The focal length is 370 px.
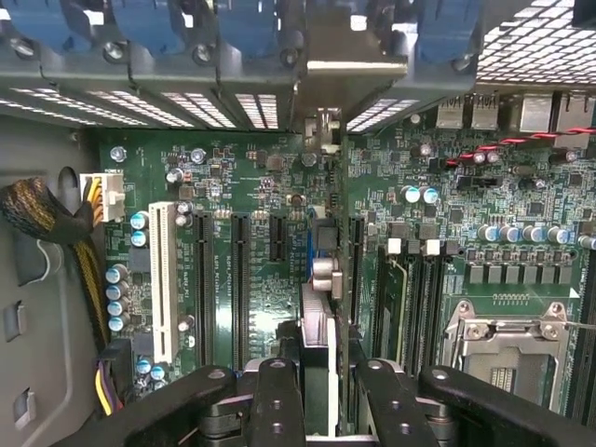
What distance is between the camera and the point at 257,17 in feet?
0.238

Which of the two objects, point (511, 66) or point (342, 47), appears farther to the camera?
point (511, 66)

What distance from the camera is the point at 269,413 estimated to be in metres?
0.081

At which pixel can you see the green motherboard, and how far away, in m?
[233, 186], 0.197 m

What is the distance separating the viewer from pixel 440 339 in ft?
0.704

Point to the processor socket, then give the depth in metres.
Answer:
(517, 339), 0.211 metres

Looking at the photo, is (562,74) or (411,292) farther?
(411,292)

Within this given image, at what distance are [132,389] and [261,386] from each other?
0.483 ft

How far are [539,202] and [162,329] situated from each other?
0.219m

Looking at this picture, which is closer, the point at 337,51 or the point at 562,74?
the point at 337,51

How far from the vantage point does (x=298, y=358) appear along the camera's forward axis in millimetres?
118

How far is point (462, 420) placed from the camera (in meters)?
0.094

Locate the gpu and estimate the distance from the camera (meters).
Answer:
(318,327), 0.128 meters

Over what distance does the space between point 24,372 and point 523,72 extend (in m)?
0.234

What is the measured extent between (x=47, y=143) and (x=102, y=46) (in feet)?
0.336

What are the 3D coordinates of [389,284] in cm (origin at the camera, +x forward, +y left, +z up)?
(19.1, -4.8, -2.9)

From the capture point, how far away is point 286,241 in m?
0.200

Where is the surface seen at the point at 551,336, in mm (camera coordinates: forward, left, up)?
(210, -148, -63)

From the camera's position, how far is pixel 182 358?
0.689 ft

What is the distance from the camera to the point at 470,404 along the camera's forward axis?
90mm
